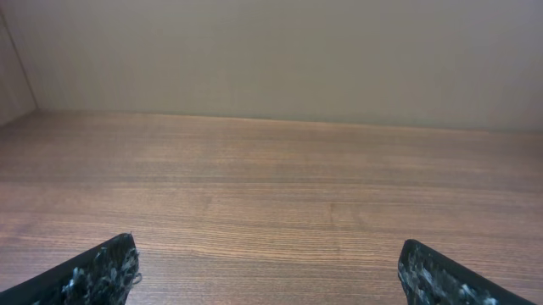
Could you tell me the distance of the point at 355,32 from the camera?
544mm

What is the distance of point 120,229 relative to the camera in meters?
0.324

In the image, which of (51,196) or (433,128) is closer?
(51,196)

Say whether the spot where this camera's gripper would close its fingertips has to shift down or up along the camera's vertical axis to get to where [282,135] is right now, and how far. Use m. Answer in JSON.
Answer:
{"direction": "up", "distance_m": 0.069}

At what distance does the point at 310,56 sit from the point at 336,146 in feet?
0.645

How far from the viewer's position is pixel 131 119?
60.0 cm

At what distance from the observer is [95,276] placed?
0.073m

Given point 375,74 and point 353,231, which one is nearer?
point 353,231

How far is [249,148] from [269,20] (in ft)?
0.843

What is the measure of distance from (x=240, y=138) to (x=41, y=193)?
31.7cm

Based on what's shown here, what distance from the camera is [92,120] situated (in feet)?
1.914

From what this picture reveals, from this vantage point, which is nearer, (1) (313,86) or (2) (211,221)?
(2) (211,221)

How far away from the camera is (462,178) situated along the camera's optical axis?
45.2cm

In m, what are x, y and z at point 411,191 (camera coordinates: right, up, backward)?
(0.210, -0.058, -0.413)

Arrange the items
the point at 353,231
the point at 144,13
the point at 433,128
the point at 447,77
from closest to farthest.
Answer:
the point at 353,231 < the point at 144,13 < the point at 447,77 < the point at 433,128

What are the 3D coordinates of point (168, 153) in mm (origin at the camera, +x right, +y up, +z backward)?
(-180, -1, -478)

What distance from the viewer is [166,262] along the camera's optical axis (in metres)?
0.287

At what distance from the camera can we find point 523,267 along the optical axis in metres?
0.301

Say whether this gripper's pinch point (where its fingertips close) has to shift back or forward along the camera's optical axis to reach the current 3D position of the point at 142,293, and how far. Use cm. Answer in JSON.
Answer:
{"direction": "forward", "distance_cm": 16.0}

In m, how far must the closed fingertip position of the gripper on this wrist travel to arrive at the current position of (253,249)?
0.225

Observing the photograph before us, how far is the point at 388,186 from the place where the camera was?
421mm

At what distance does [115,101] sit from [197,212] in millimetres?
425

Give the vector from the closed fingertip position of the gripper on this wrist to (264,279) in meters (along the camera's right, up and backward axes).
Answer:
(-0.007, -0.093, -0.180)

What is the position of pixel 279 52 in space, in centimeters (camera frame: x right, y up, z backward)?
(1.6, 20.8, -56.7)

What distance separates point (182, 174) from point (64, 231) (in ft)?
0.528

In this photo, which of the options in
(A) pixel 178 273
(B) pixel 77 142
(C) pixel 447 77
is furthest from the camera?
(C) pixel 447 77

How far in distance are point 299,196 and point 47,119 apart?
563mm
